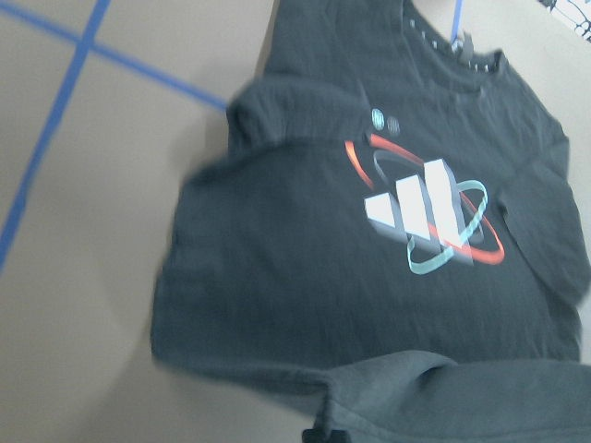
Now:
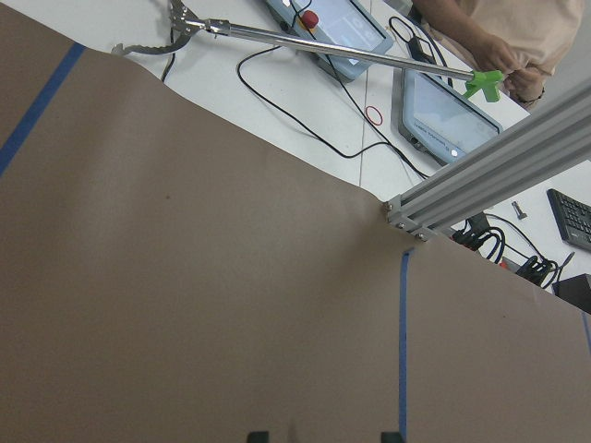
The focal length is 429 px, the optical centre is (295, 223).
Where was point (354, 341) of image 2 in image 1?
[414, 26]
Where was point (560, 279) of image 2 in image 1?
out of view
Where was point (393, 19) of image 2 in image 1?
out of view
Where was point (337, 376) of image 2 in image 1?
[400, 44]
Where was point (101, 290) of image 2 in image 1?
out of view
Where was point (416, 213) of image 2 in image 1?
out of view
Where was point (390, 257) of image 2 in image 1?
out of view
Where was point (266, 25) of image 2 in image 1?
out of view
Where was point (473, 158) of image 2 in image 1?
out of view
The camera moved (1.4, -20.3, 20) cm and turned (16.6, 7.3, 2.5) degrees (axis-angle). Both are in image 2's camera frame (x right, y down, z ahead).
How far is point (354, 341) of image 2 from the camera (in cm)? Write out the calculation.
Match in image 1: (414, 26)
Lens distortion: small
Without the rotation = (414, 26) rotated by (-16.6, -7.3, -2.5) degrees = (344, 162)
Disparity in y = 162 − 341 = -179 px
Pixels from centre = 162 − 223 = -61 px
Depth = (focal length × move down − pixels from centre × move ahead) ÷ disparity = (429 × (-20.3) − (-61) × 20) ÷ (-179) = (-8708.7 − (-1220)) ÷ (-179) = -7488.7 ÷ (-179) = 41.8 cm
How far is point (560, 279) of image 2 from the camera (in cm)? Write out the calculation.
Match in image 1: out of view, so can't triangulate
Depth by eye ≈ 90.7 cm
